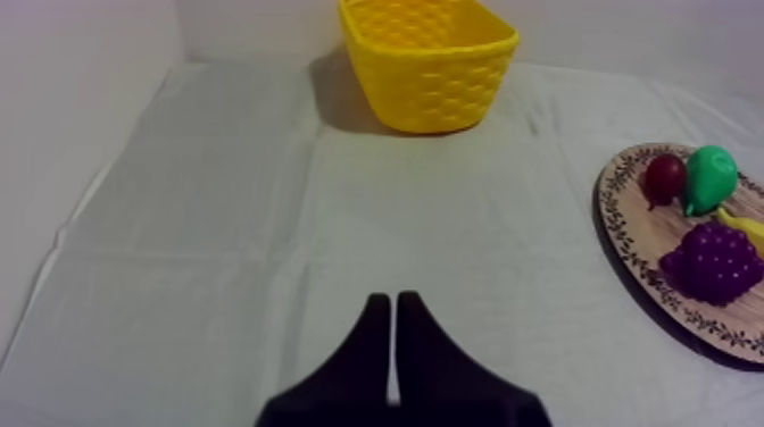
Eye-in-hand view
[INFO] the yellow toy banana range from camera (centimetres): 34.5
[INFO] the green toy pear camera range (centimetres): 38.3
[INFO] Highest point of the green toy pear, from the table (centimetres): 6.3
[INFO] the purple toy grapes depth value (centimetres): 29.9
